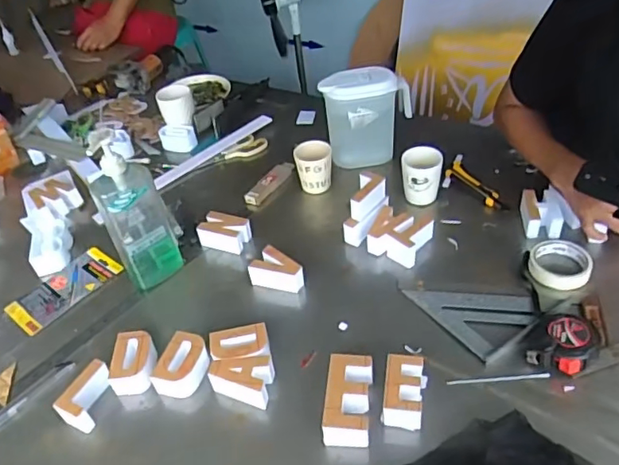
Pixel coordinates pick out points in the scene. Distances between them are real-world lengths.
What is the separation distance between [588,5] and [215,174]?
0.77 m

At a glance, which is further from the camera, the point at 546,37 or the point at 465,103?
the point at 465,103

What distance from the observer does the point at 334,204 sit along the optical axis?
3.524ft

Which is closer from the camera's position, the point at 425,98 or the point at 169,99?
the point at 169,99

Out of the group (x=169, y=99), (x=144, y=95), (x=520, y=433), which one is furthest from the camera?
(x=144, y=95)

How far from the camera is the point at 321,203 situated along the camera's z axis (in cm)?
108.0

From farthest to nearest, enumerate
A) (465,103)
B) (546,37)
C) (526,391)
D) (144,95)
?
(465,103) → (144,95) → (546,37) → (526,391)

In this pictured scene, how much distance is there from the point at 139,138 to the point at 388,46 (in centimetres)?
107.3

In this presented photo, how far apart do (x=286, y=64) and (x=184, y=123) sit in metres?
0.91

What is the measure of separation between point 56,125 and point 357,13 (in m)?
1.31

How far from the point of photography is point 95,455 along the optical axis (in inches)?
27.67

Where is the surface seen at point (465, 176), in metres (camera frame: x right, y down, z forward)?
(0.303, -0.109, 1.037)

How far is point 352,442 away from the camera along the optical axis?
675mm

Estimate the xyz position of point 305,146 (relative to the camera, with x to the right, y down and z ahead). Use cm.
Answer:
(-0.9, -17.1, 106.5)

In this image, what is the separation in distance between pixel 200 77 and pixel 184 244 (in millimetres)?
638

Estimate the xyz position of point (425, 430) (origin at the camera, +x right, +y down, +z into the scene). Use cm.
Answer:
(15.1, 25.8, 70.1)

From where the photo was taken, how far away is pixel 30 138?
1.30 meters

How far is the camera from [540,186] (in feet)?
3.30

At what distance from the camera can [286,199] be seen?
1.09 metres

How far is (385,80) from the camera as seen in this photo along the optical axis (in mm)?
1035

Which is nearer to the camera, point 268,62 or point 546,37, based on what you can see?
point 546,37

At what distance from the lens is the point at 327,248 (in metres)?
0.98

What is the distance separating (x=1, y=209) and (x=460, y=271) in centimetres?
97.5
